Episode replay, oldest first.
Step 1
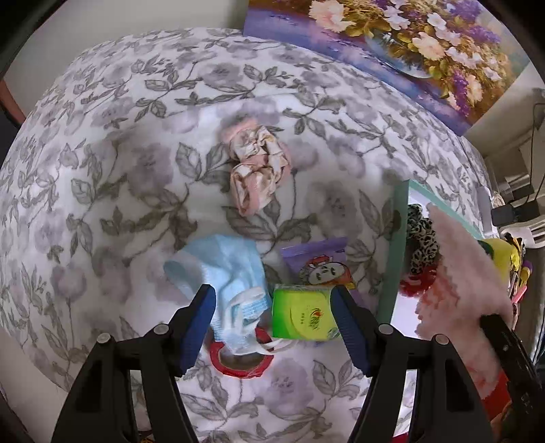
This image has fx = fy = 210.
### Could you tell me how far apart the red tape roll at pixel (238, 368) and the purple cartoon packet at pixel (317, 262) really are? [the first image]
121 millimetres

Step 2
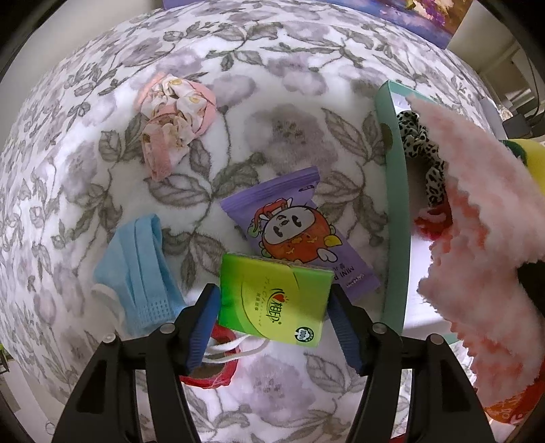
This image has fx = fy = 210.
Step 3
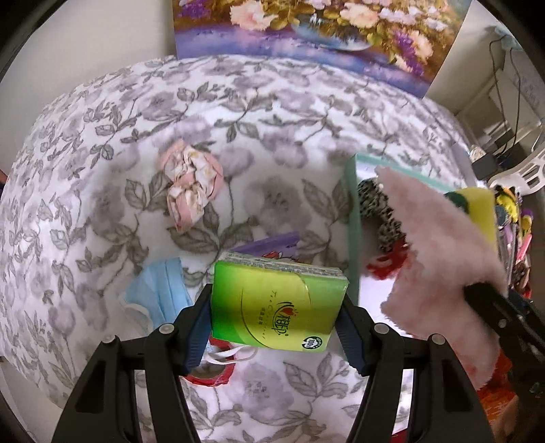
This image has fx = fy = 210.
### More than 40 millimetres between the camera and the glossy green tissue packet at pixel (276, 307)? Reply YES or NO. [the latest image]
YES

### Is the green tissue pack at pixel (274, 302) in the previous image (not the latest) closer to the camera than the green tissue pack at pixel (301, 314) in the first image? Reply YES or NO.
YES

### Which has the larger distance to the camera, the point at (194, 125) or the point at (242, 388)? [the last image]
the point at (194, 125)

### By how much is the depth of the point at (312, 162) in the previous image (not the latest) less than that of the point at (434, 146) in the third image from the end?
146 millimetres

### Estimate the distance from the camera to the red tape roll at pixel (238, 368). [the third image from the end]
160 millimetres

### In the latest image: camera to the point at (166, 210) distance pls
206 millimetres

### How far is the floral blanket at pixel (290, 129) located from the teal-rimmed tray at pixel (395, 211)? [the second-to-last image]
104 millimetres

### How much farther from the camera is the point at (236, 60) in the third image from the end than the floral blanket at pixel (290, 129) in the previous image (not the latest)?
99 millimetres

